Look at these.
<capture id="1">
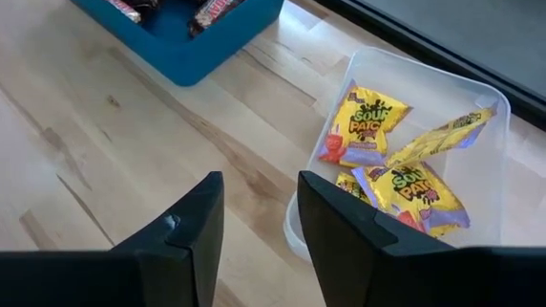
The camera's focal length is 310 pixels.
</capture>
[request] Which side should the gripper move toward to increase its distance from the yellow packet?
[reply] left
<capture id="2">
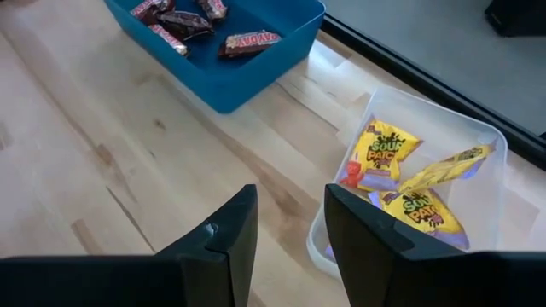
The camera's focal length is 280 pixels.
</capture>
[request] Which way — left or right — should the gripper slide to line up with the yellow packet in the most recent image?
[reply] right
